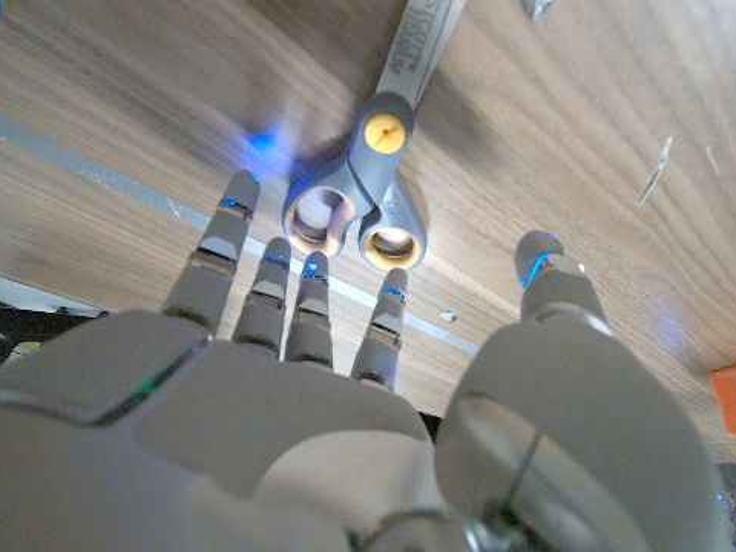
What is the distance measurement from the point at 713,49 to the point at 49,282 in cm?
50.2

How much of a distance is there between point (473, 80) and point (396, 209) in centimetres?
6.4

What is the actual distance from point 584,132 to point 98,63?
0.204 m

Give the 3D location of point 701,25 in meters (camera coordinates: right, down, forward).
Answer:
(0.105, -0.073, 0.104)

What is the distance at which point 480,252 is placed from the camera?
217mm

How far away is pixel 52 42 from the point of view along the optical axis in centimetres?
14.4

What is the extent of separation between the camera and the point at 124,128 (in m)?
0.175

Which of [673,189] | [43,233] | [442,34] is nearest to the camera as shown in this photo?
[442,34]

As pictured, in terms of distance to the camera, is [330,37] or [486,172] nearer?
[330,37]

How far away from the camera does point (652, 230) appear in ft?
0.586

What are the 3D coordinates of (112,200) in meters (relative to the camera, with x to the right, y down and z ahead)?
(-0.162, -0.044, 0.224)

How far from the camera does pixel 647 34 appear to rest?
0.356ft

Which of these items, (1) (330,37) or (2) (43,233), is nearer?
(1) (330,37)

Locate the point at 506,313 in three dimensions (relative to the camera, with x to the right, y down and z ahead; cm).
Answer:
(11.8, 3.0, 28.3)

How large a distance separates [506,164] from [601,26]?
5.7cm

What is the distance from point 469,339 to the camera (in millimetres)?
339

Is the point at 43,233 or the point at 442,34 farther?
the point at 43,233

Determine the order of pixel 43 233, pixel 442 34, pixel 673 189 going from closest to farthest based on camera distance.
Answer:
pixel 442 34 → pixel 673 189 → pixel 43 233

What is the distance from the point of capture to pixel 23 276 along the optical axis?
1.141ft

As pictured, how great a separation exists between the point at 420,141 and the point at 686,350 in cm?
32.3

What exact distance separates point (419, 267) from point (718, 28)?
16.9 cm

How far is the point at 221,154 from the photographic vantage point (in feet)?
0.586

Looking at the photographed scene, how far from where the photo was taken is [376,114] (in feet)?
0.427
